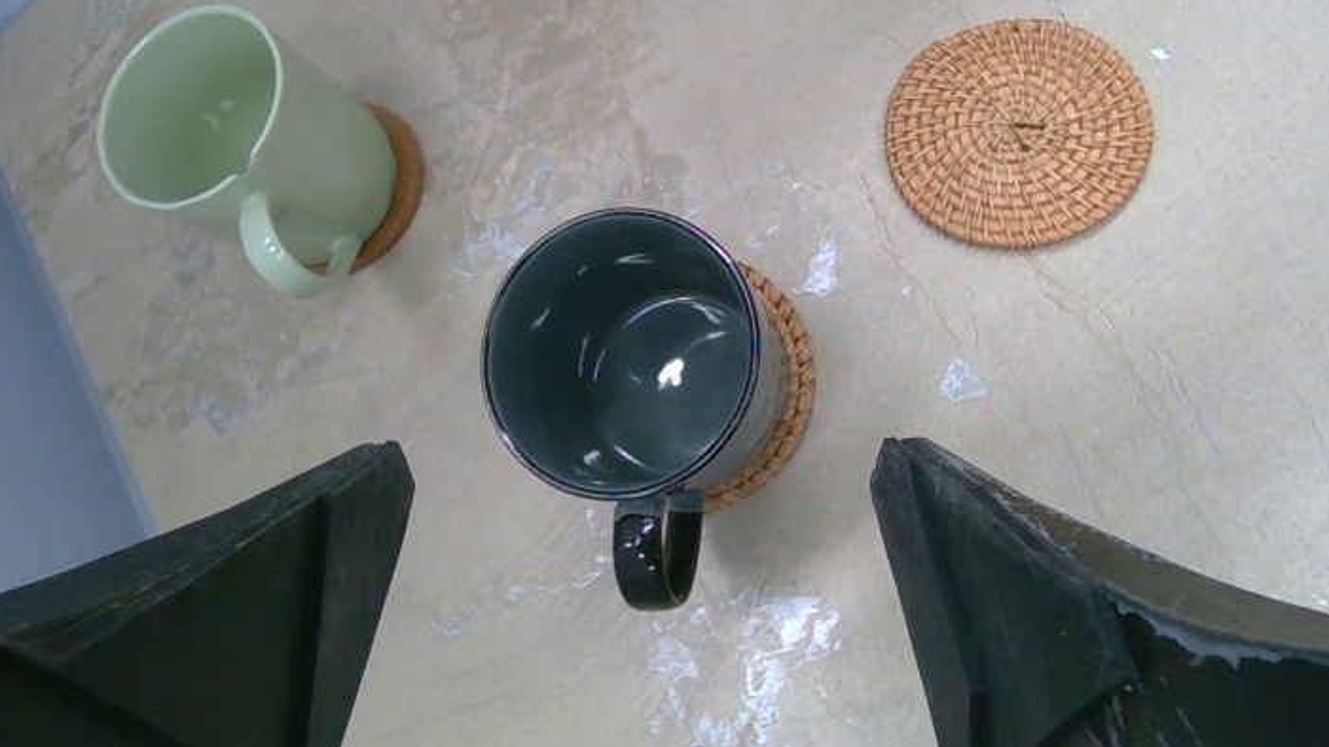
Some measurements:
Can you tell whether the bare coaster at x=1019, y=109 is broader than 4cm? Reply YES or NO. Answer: YES
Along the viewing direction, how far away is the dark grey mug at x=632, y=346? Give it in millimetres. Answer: 330
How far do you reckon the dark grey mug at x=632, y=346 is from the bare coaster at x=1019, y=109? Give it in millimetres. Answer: 180
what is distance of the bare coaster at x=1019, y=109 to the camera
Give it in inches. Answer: 12.6
